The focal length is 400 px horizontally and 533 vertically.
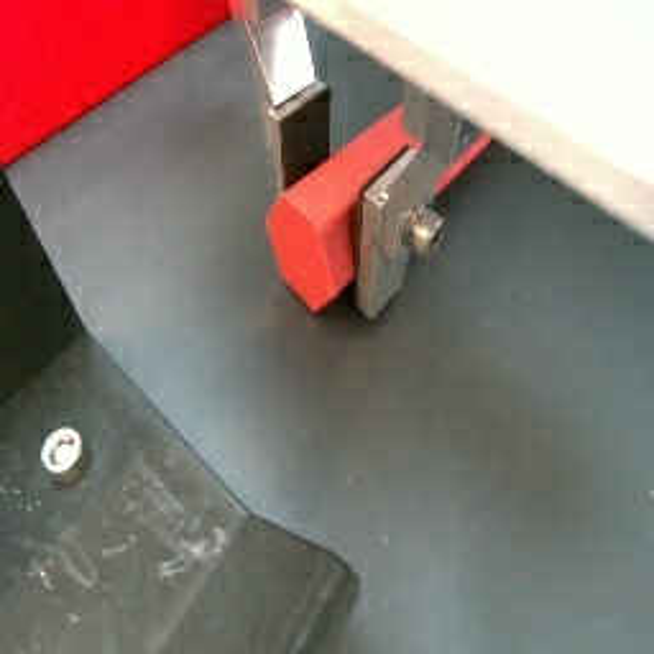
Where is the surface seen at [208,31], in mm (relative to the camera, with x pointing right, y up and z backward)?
(-65, 128, -229)

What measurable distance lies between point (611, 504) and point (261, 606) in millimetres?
106

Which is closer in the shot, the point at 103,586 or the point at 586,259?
the point at 103,586

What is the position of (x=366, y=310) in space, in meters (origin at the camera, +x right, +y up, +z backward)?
(0.016, 0.004, -0.135)

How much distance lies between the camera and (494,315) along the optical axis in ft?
0.48

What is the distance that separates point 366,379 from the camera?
0.434 feet

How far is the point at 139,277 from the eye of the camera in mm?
146

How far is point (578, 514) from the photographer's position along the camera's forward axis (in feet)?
0.38

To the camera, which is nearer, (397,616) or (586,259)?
(397,616)

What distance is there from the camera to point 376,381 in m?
0.13

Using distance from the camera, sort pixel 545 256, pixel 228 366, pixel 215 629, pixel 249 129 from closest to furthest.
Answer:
pixel 215 629 → pixel 228 366 → pixel 545 256 → pixel 249 129

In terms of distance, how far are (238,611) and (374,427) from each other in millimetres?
59

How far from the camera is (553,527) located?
0.11 metres

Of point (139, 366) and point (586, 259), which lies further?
point (586, 259)

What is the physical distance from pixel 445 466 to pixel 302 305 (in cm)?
6.3

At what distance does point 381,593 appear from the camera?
0.10m

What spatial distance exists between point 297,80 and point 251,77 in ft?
0.34

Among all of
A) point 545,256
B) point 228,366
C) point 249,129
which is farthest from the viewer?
point 249,129

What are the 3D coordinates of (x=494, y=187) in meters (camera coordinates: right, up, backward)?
(0.080, 0.048, -0.181)

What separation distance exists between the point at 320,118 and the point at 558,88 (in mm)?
85

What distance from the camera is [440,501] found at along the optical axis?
0.378 ft

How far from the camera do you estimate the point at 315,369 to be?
0.13 m

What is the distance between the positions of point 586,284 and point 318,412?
0.12 m
